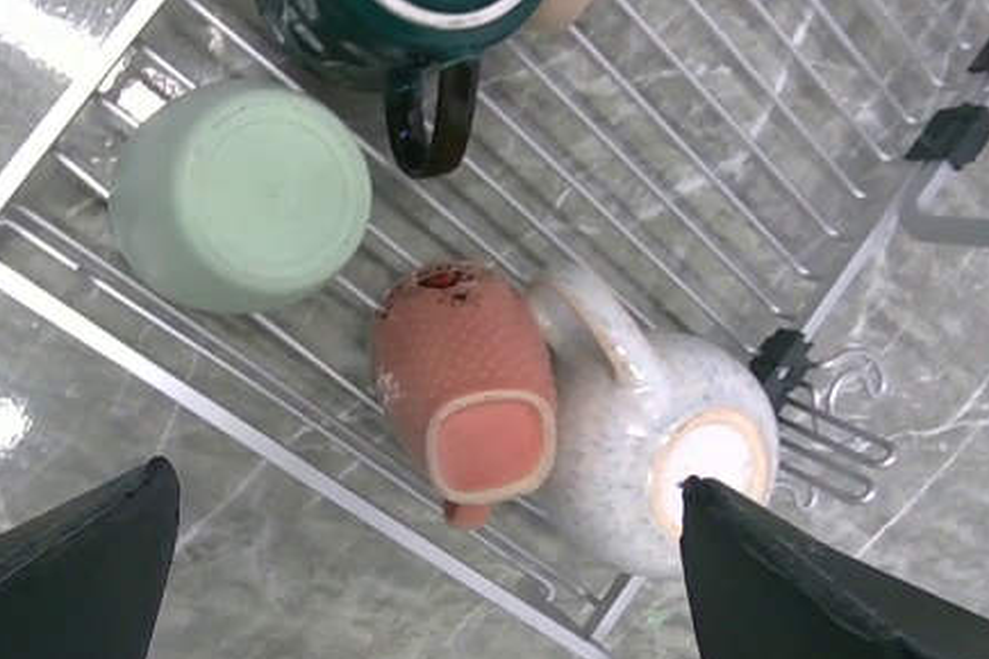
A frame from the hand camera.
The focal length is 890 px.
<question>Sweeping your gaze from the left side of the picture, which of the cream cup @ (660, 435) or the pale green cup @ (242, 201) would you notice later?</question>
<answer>the cream cup</answer>
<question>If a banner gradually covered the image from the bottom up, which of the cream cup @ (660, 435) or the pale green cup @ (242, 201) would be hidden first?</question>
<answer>the cream cup</answer>
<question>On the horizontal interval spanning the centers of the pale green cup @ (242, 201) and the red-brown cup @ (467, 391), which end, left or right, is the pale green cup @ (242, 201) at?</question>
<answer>left</answer>
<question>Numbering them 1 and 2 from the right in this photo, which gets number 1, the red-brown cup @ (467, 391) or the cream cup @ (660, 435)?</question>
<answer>the cream cup</answer>
